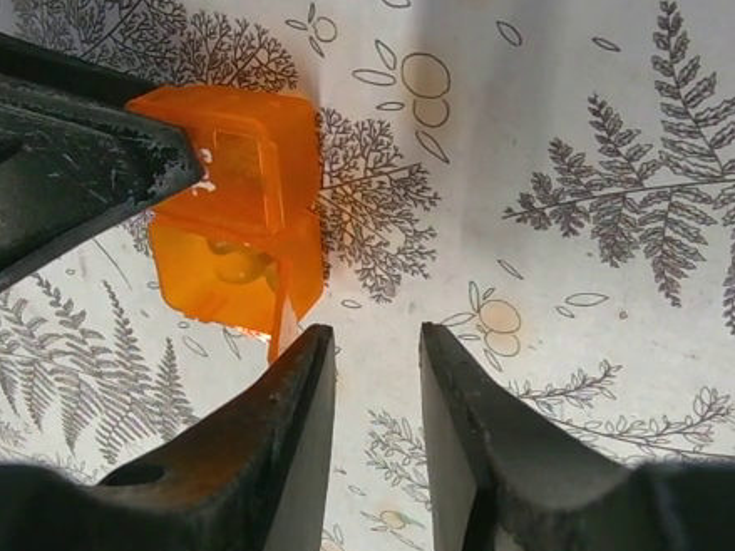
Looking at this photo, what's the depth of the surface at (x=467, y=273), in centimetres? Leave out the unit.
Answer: 17.2
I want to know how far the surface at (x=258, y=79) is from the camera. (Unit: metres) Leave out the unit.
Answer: 0.170
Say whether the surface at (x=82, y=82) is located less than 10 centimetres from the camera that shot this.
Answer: No
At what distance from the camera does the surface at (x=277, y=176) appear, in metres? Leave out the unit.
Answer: 0.153
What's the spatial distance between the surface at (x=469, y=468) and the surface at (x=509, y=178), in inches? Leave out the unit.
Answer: 3.5
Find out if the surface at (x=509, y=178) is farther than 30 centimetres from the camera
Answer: No
